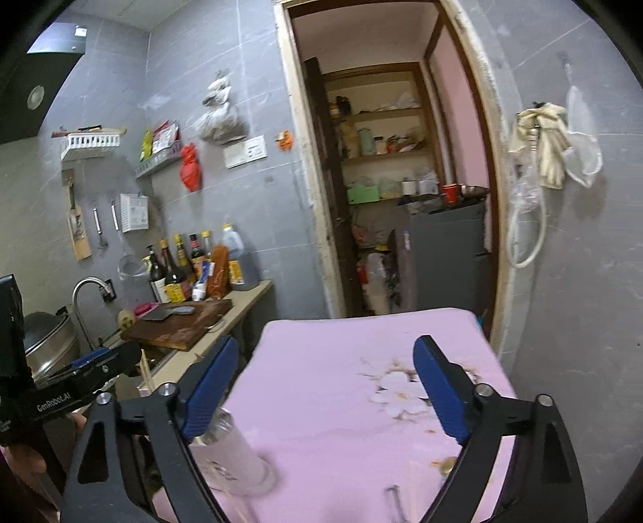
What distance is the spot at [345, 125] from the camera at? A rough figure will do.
I'd estimate 71 in.
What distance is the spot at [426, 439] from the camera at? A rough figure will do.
I'd estimate 10 in.
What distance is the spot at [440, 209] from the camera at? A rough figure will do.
I'd estimate 43 in.
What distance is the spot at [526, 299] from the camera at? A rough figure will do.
I'd estimate 30 in.
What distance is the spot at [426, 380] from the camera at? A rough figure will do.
I'd estimate 3 in.
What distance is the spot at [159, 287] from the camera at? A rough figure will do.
I'd estimate 32 in.
